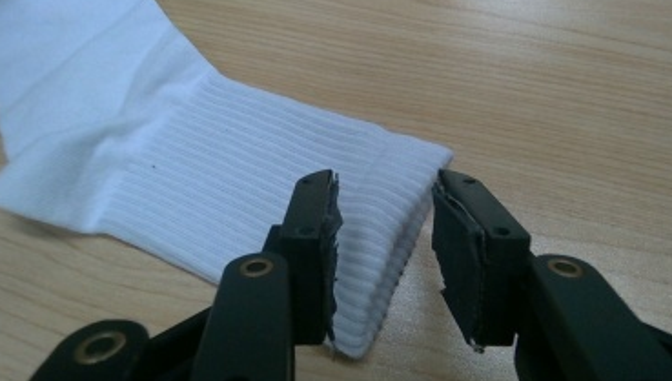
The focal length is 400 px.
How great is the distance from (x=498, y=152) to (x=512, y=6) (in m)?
0.07

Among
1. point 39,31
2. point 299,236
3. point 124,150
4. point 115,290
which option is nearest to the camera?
point 299,236

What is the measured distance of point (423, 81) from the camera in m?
0.15

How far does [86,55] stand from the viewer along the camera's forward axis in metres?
0.18

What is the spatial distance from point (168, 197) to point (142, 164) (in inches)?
0.76

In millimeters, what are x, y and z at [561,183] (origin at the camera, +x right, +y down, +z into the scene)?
(77, -2, 131)

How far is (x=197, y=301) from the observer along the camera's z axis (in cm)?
12.9

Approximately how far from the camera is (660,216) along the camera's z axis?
4.84 inches

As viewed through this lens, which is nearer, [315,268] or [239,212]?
[315,268]

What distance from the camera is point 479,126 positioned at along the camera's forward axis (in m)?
0.14

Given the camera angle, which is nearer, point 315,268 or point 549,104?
point 315,268

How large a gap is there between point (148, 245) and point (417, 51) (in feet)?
0.41

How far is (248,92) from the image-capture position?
0.16 meters

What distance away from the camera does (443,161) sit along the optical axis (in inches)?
4.81

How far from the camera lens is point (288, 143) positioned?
0.15 m

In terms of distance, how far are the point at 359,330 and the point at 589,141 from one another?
0.10 m

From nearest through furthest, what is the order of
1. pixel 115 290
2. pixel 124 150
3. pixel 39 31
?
pixel 115 290
pixel 124 150
pixel 39 31

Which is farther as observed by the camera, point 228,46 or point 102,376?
point 228,46

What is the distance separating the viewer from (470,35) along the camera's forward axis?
0.530 ft

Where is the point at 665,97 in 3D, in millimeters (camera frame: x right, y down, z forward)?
(122, -34, 140)

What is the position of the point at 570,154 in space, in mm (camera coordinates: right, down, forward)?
(83, -13, 135)

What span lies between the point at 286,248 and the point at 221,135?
0.307 ft

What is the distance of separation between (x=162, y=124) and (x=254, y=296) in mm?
119
